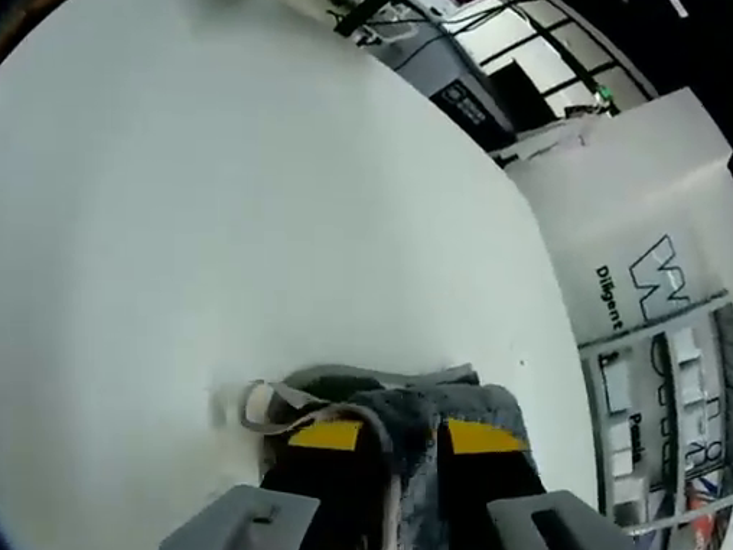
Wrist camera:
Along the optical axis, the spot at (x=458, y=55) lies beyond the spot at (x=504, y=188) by ninety-one centimetres.
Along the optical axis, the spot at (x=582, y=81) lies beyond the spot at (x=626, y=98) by thirty-seven centimetres.
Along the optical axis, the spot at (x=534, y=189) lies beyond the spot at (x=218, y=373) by two hundred fifteen centimetres.
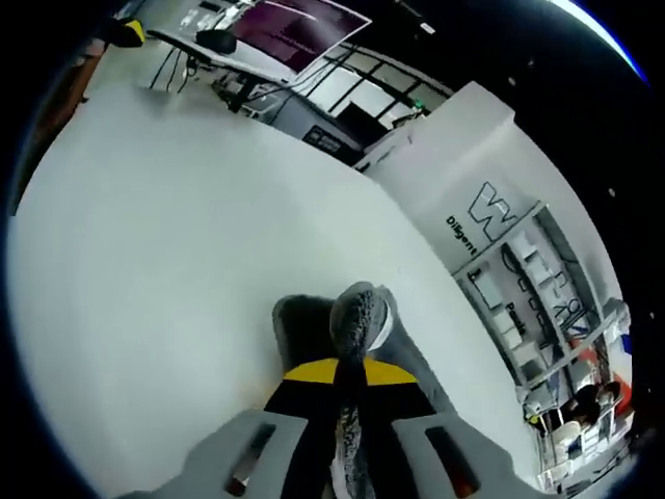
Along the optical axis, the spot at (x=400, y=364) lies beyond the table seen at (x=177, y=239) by five centimetres.
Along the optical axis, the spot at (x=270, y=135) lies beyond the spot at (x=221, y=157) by nineteen centimetres.
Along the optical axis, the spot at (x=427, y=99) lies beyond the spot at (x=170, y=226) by two hundred sixty-two centimetres.
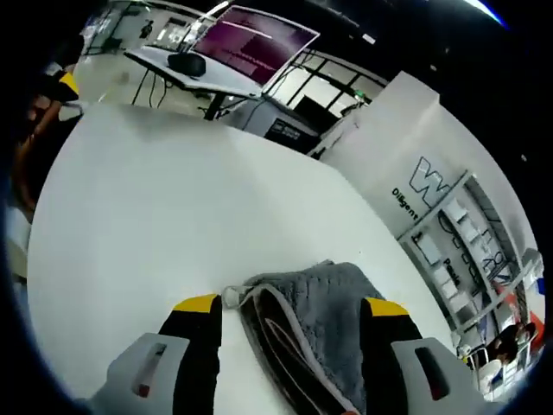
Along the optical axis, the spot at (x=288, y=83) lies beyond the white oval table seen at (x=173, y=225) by three hundred sixty centimetres.
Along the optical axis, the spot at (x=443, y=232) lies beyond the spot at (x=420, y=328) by one hundred forty-six centimetres.
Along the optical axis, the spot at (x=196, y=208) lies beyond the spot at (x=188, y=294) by seven centimetres.
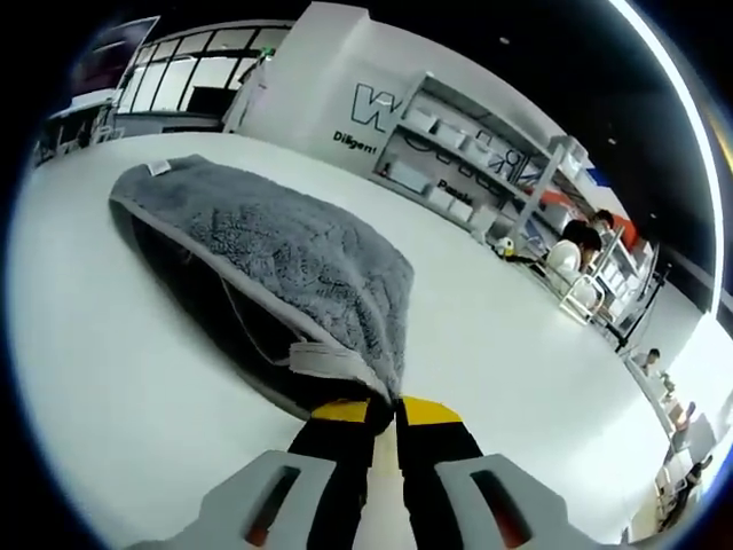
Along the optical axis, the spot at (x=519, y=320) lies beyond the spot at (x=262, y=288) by twenty-eight centimetres.
